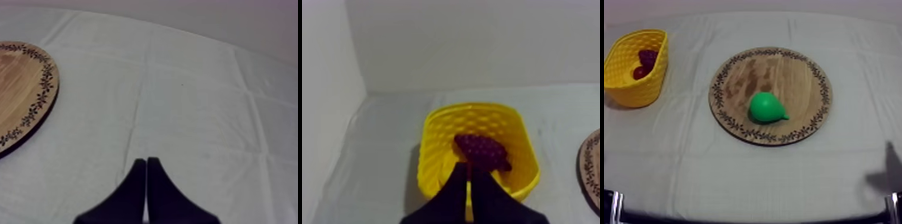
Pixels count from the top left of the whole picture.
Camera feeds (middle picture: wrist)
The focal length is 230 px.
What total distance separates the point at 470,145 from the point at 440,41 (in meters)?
0.322

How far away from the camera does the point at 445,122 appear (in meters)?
0.465

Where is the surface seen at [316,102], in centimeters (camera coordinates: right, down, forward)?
(-31.0, -2.2, 46.2)

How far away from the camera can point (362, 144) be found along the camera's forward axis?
1.832 ft

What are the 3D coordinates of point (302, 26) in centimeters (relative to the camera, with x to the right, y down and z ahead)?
(-32.4, -18.4, 39.6)

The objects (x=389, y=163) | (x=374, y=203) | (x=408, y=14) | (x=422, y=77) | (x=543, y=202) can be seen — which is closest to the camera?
(x=543, y=202)

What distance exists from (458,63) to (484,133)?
260 mm

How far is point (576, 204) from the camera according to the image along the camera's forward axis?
354 mm

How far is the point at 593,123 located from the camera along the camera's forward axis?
1.650 ft

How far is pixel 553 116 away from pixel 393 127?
41.5cm

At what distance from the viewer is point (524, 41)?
601 mm

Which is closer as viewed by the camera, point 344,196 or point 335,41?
point 344,196

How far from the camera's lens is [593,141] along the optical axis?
44.8 centimetres

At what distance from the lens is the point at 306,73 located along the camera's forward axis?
1.401 ft

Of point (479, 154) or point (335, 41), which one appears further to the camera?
point (335, 41)

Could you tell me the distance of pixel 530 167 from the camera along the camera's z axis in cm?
34.4

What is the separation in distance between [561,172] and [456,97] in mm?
369
